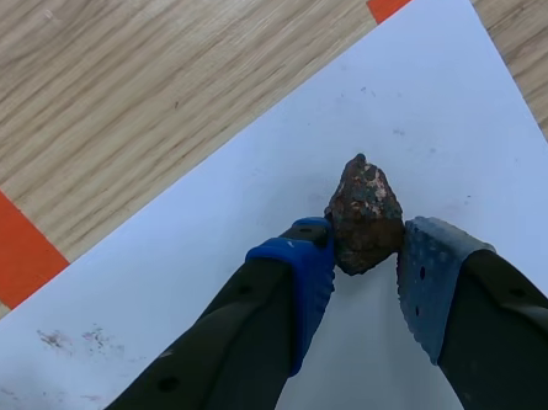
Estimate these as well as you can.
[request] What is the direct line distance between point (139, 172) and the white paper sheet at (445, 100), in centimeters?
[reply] About 7.7 cm.
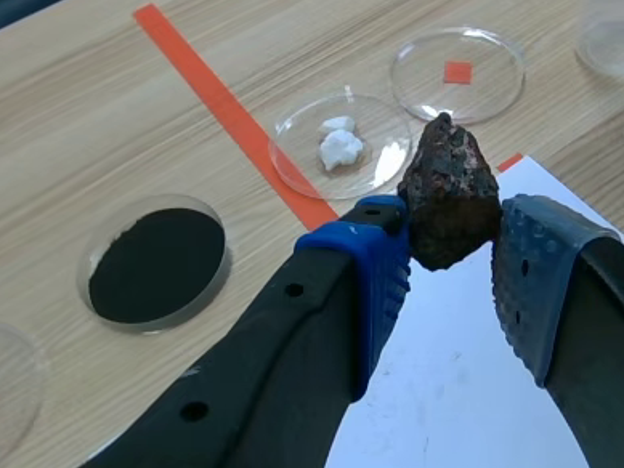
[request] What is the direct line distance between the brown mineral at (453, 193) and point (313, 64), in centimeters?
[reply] About 33.8 cm.
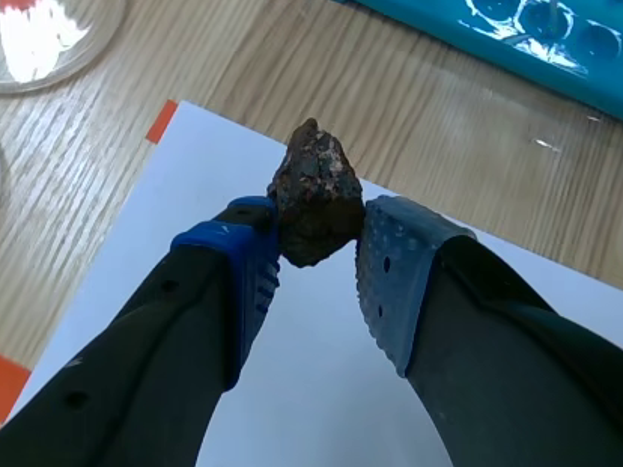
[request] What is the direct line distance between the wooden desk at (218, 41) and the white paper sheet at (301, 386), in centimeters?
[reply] About 14.1 cm.
